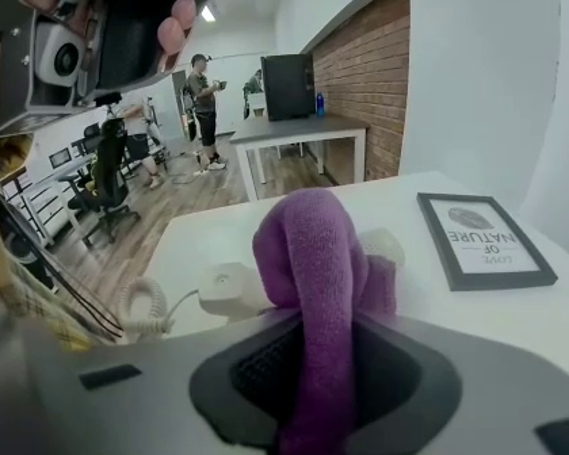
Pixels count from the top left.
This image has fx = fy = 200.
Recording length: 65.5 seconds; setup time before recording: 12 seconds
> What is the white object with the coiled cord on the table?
It is a corded telephone.
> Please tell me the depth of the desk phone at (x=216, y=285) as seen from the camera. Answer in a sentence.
Looking through the camera, the desk phone at (x=216, y=285) is about 189 millimeters away.
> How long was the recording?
The recording was 65.5 seconds long.
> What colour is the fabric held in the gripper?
Purple
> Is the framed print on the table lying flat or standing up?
Lying flat
